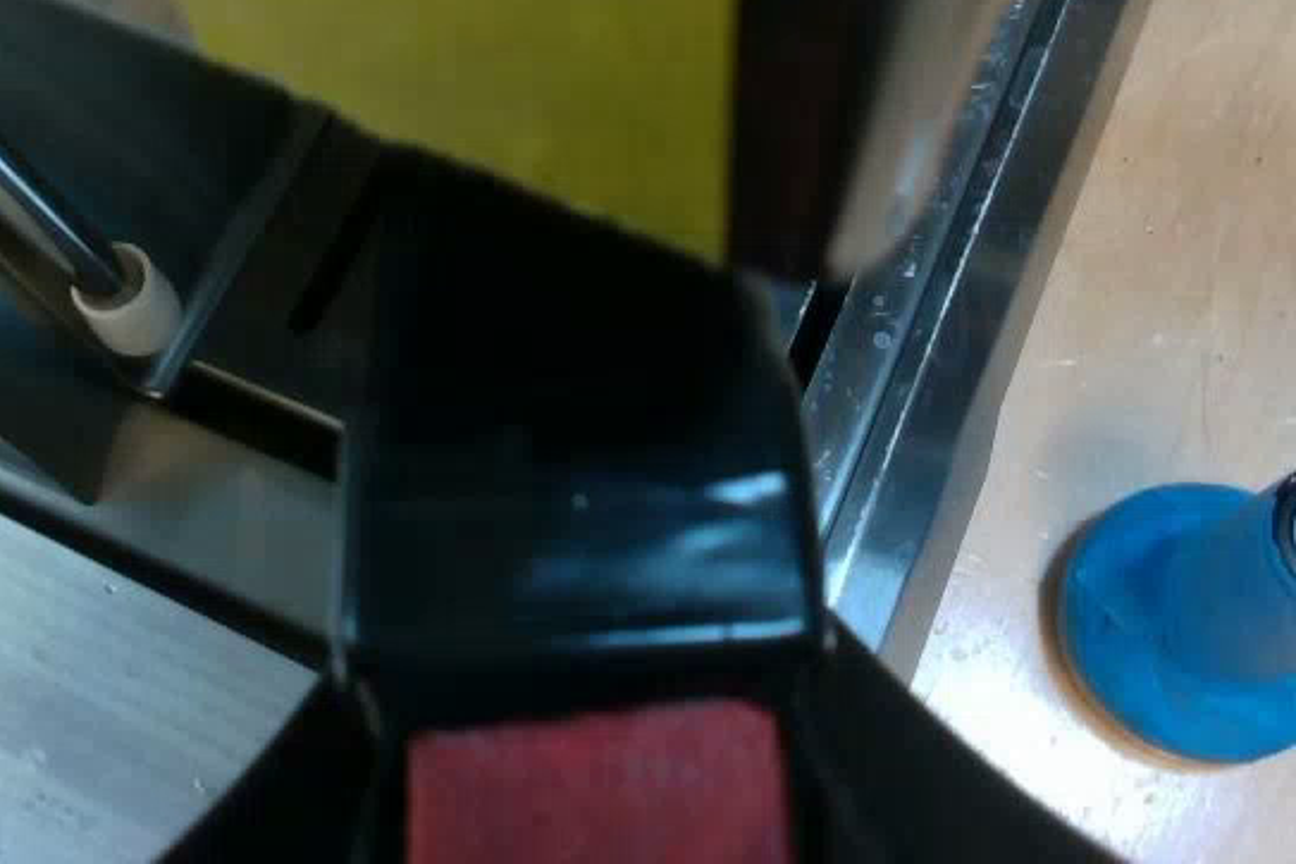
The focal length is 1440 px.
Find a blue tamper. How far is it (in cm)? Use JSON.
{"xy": [1189, 612], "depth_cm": 24.5}
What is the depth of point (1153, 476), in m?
0.288
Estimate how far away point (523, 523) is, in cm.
8.4
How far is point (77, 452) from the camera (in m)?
0.242
